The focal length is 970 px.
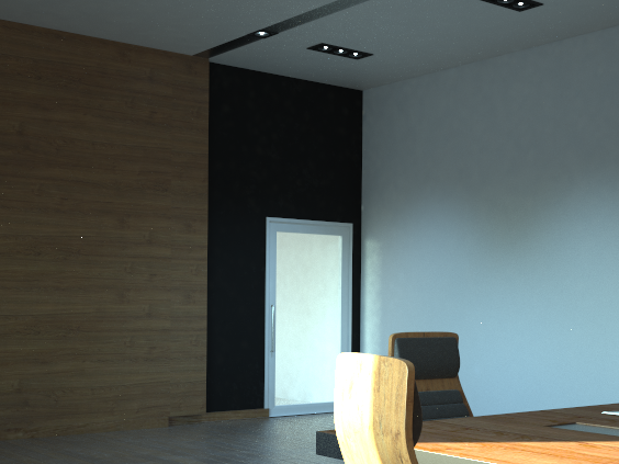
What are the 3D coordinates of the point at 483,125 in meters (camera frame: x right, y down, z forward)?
(1.76, -1.07, 9.90)

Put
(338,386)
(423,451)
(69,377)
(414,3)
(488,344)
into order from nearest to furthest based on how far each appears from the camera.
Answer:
1. (338,386)
2. (423,451)
3. (414,3)
4. (69,377)
5. (488,344)

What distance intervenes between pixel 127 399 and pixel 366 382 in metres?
7.33

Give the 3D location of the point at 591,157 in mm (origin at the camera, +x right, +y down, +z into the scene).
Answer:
(2544, -671, 8819)

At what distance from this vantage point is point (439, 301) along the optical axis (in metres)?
10.2

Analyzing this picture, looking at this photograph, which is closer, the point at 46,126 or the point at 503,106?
the point at 46,126

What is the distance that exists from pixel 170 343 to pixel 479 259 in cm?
321

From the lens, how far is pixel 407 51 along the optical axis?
9.65 meters

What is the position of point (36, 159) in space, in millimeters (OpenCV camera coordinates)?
(-2460, -646, 8918)

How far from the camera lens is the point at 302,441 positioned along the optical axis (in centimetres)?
859

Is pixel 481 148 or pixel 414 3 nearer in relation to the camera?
pixel 414 3

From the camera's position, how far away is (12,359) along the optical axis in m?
8.66

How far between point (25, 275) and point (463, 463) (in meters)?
6.71

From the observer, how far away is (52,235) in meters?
8.96

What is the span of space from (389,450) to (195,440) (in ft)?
21.8

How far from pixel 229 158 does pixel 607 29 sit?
12.9ft

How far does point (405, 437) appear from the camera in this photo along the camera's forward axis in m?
2.13

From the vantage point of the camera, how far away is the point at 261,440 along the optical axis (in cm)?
865

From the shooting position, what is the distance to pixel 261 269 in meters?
10.5

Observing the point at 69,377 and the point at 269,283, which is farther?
the point at 269,283

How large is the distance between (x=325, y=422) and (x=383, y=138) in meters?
3.31

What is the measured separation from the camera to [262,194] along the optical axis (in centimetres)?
1051

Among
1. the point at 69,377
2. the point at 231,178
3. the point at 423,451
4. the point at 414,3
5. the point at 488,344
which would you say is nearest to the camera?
the point at 423,451
